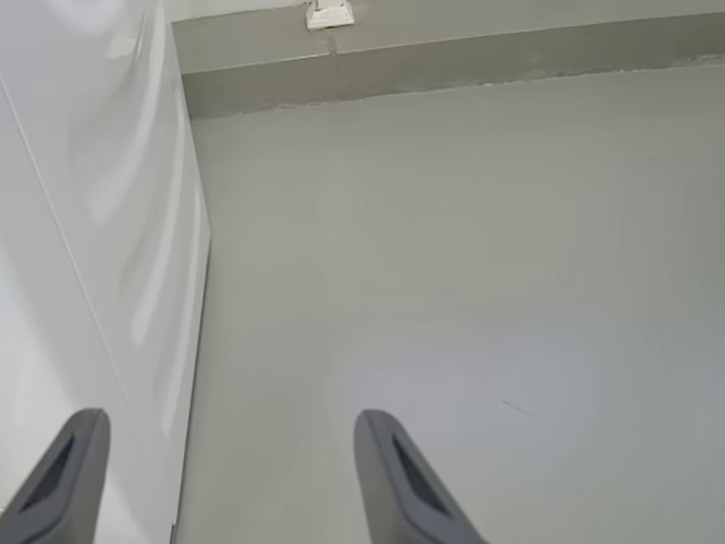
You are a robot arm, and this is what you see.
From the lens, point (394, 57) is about 1.019 meters away.
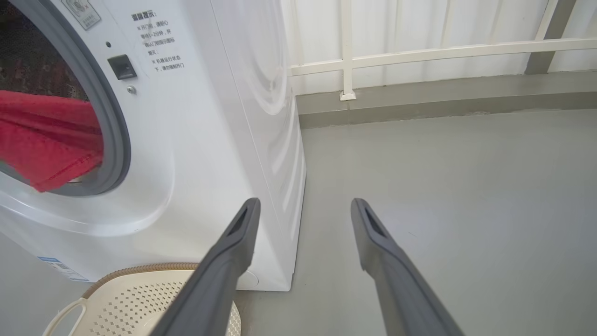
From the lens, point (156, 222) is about 0.354 meters away.
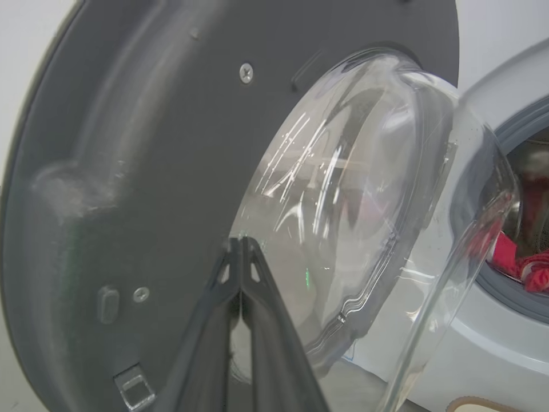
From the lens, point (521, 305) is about 0.440 meters away.
